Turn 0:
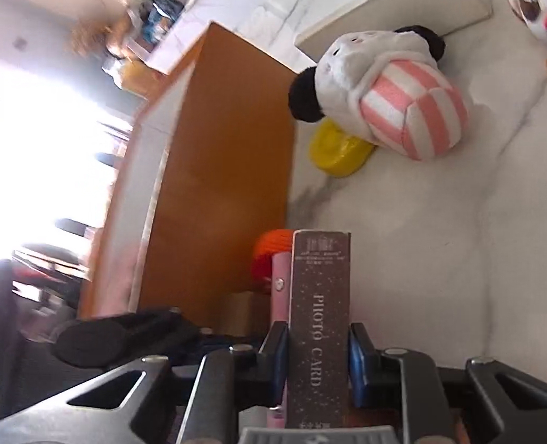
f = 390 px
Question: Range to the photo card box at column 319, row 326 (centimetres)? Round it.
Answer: 12

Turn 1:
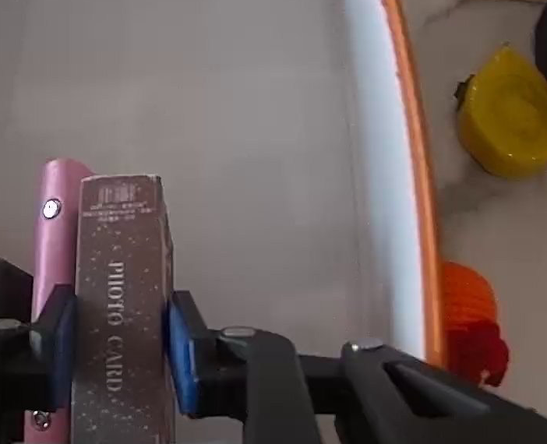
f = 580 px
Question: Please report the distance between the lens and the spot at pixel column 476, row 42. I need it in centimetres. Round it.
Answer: 27

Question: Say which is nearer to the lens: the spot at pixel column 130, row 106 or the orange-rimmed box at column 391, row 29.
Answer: orange-rimmed box at column 391, row 29

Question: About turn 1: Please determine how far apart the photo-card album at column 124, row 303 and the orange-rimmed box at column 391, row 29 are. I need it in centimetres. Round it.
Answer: 10

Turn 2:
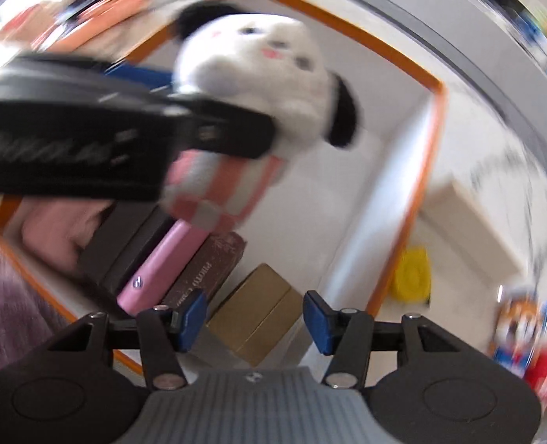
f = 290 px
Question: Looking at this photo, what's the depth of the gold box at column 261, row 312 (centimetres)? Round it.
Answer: 18

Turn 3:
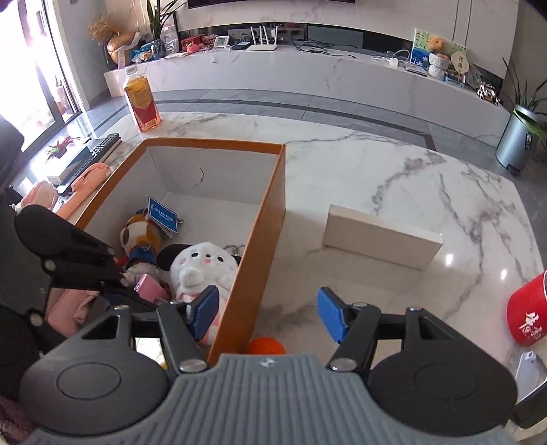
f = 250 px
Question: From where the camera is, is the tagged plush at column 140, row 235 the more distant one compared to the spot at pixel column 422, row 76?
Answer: No.

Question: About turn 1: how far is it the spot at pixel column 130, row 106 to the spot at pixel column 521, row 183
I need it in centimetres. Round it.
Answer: 19

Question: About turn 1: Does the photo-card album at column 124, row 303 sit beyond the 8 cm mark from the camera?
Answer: Yes.

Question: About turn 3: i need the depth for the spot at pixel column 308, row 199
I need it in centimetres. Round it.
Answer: 39

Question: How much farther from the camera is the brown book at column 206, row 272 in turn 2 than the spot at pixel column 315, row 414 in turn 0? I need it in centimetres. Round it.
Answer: 5

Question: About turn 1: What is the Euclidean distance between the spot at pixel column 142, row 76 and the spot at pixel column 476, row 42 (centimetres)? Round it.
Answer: 17

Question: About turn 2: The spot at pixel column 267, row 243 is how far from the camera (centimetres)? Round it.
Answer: 26

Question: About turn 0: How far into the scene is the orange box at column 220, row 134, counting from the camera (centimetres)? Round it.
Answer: 31

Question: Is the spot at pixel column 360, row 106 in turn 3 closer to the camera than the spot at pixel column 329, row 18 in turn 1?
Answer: No.

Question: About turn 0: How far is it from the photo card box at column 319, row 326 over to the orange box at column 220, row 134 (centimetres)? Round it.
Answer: 23

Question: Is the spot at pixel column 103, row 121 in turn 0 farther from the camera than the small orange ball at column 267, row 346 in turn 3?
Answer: Yes.

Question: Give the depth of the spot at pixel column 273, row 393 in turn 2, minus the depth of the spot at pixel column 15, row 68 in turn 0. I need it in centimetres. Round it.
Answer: -212

